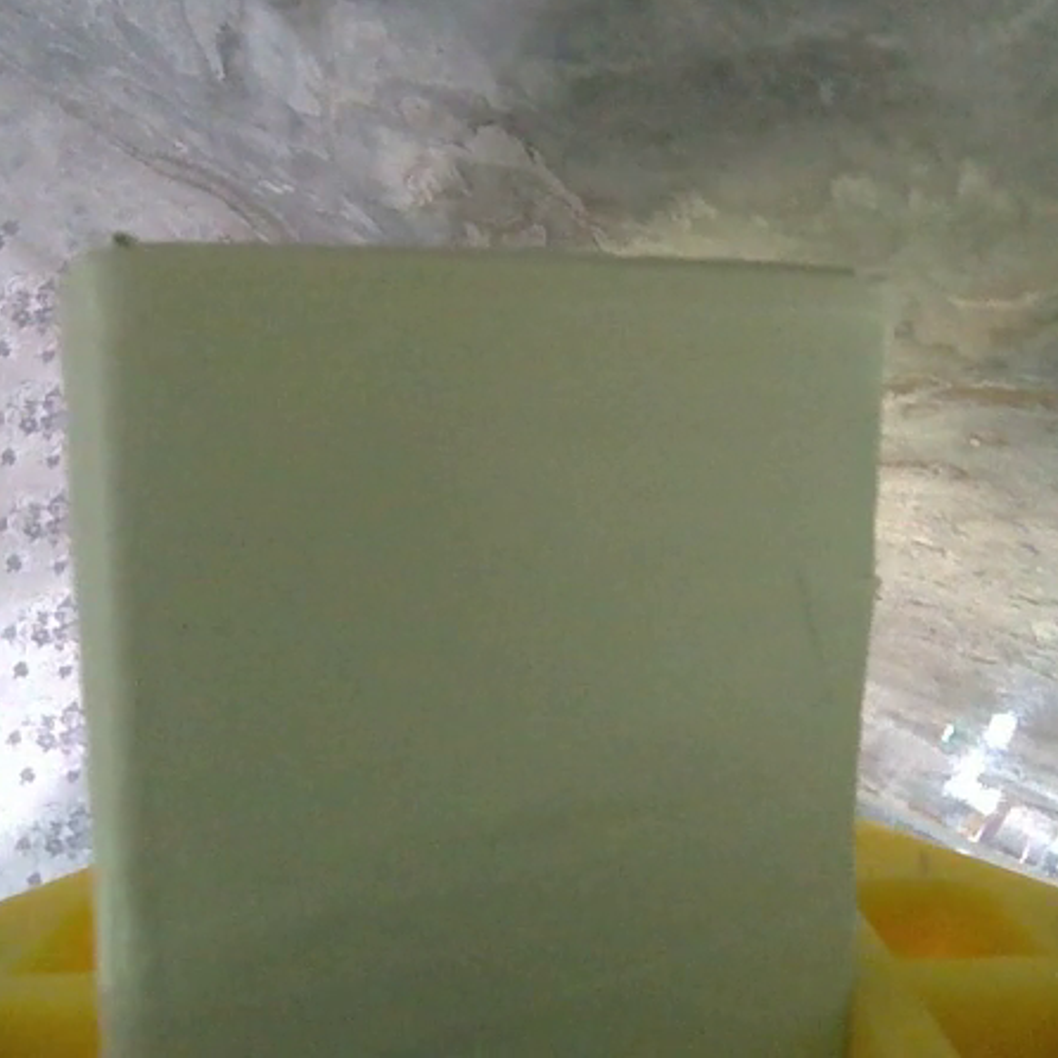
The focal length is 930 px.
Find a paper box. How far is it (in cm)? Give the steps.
Position in the image: (470, 634)
Endpoints: (84, 651), (867, 651)
Apparent size = 867 - 84 = 783 px
True size: about 4.5 cm
Depth = focal length * true size / apparent size = 930 * 4.5 / 783 = 5.3 cm
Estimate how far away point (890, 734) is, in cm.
25.0
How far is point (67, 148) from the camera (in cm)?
29.3
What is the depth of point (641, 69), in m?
0.09
